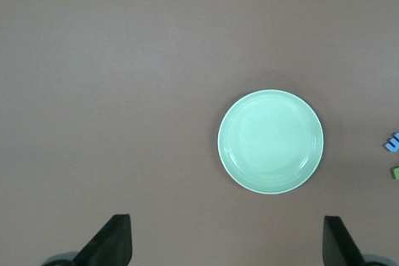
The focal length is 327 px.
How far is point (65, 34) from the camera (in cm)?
62.9
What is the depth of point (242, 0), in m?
0.62
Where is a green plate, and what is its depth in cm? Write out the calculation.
Position in the image: (270, 141)
Endpoints: (217, 141), (324, 141)
Size in the image = 324 - 217 = 107 px
Actual size ~ 20.2 cm
Depth = focal length * actual size / size in the image = 327 * 20.2 / 107 = 61.7 cm
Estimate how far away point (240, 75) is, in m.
0.64
